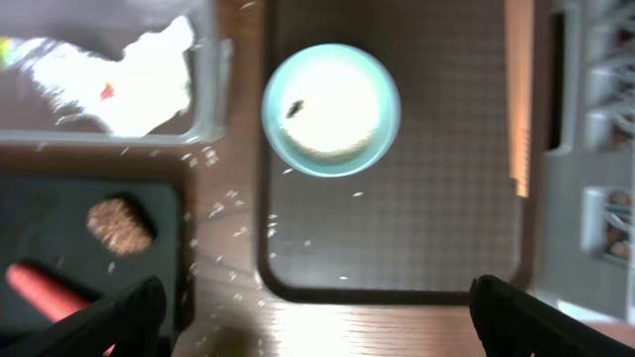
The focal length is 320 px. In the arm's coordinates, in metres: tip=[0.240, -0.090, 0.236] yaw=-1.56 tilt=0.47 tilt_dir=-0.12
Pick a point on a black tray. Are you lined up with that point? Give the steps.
Black tray: at (393, 246)
Where the gripper would land: (303, 212)
Error right in the image ≈ 0.097 m
Error up in the image ≈ -0.036 m
Image right, in the arm's axes = (cos(yaw), sin(yaw)) = (cos(-1.56), sin(-1.56)) = (0.011, -1.000)
Image up, in the arm's axes = (-sin(yaw), cos(yaw)) = (1.000, 0.011)
Move = error right × image right + error up × image up = 0.097 × (0.011, -1.000) + (-0.036) × (1.000, 0.011) = (-0.035, -0.097) m
Target = tip + move = (0.240, -0.090) + (-0.035, -0.097) = (0.205, -0.187) m
Length of the move = √((-0.035)² + (-0.097)²) = 0.103 m
Lined up (within 0.02 m)? 0.103 ≥ 0.02, so no
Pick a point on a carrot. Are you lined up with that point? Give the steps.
Carrot: at (56, 301)
Where the gripper would land: (303, 212)
Error right in the image ≈ -0.241 m
Error up in the image ≈ -0.088 m
Image right, in the arm's axes = (cos(yaw), sin(yaw)) = (cos(-1.56), sin(-1.56)) = (0.011, -1.000)
Image up, in the arm's axes = (-sin(yaw), cos(yaw)) = (1.000, 0.011)
Move = error right × image right + error up × image up = -0.241 × (0.011, -1.000) + (-0.088) × (1.000, 0.011) = (-0.091, 0.240) m
Target = tip + move = (0.240, -0.090) + (-0.091, 0.240) = (0.149, 0.150) m
Length of the move = √((-0.091)² + 0.240²) = 0.257 m
Lined up (within 0.02 m)? 0.257 ≥ 0.02, so no
